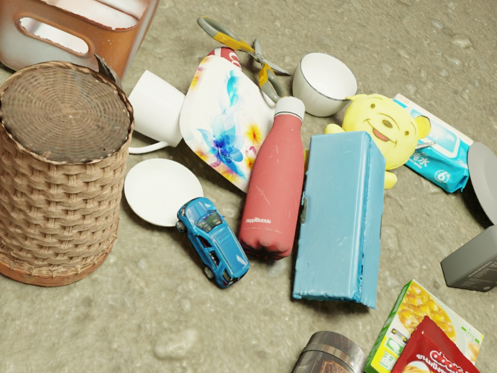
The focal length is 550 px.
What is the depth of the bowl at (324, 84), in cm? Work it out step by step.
Edges: (292, 85), (357, 85)
Actual size parallel to the image plane: about 11.5 cm
Size in pixels = 357 - 292 = 65 px
Distance = focal length * actual size / size in pixels = 550 * 11.5 / 65 = 97.3 cm
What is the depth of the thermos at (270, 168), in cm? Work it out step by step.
Edges: (293, 97), (261, 256)
Actual size parallel to the image plane: about 22.6 cm
Size in pixels = sqrt((293 - 261)^2 + (256 - 97)^2) = 162 px
Distance = focal length * actual size / size in pixels = 550 * 22.6 / 162 = 76.7 cm
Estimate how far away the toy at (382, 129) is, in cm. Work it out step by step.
Edges: (347, 97), (416, 148)
Actual size parallel to the image plane: about 13.7 cm
Size in pixels = sqrt((416 - 347)^2 + (148 - 97)^2) = 86 px
Distance = focal length * actual size / size in pixels = 550 * 13.7 / 86 = 87.6 cm
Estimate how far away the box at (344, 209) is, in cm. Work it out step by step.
Edges: (351, 132), (333, 300)
Actual size parallel to the image plane: about 23.8 cm
Size in pixels = sqrt((351 - 333)^2 + (300 - 132)^2) = 169 px
Distance = focal length * actual size / size in pixels = 550 * 23.8 / 169 = 77.5 cm
